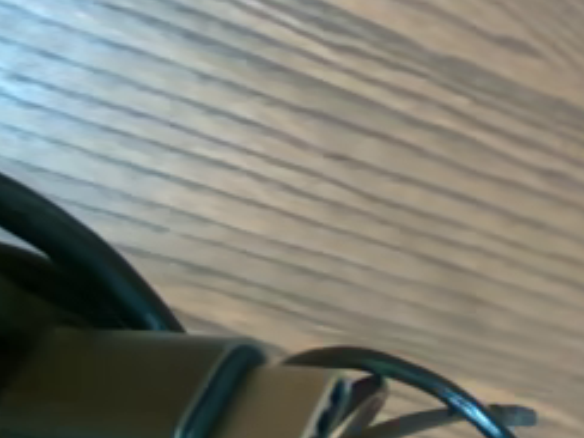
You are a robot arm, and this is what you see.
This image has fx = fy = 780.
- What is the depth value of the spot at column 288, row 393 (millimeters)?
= 77
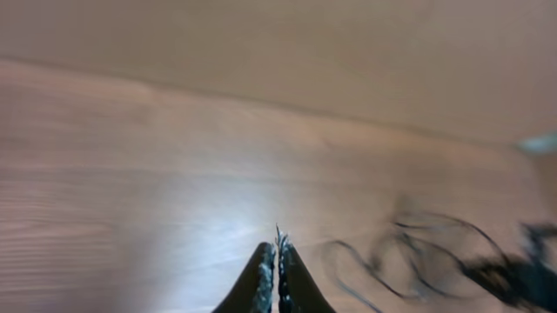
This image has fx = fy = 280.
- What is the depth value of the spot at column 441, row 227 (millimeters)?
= 657
